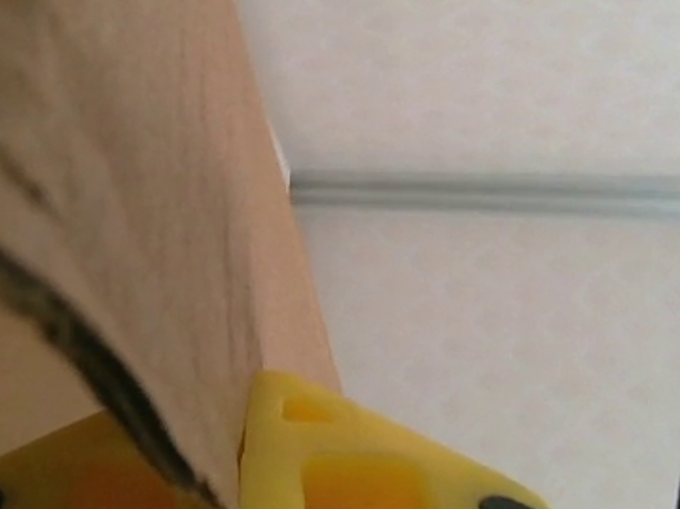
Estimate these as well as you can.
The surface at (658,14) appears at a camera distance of 56.7 centimeters.
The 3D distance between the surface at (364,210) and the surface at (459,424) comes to 26.3 centimeters.
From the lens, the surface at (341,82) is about 69.9 centimeters away.
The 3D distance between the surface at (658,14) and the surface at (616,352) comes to 37.8 centimeters.
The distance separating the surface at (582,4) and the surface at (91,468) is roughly 57.3 centimeters.
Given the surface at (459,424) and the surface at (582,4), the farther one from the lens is the surface at (459,424).
